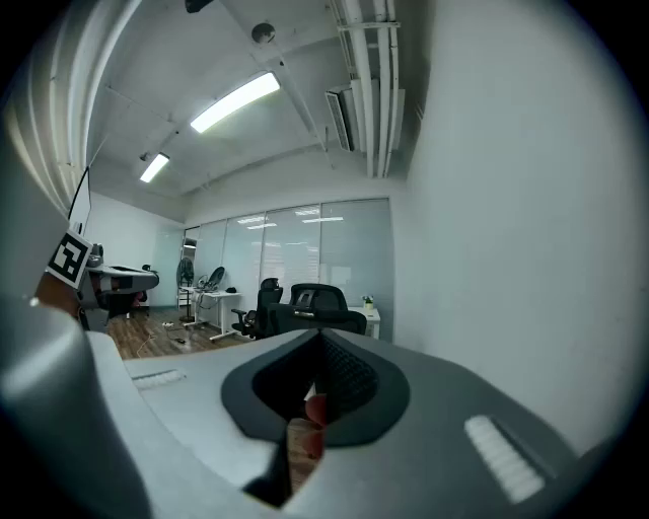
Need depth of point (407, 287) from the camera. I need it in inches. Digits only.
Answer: 73.9
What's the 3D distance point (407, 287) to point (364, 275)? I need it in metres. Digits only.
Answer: 0.600
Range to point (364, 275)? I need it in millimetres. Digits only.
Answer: 2082
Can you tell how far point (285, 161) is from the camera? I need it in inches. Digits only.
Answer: 108.5
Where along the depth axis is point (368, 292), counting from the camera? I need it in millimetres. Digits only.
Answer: 2035
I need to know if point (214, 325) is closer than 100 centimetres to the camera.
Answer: No
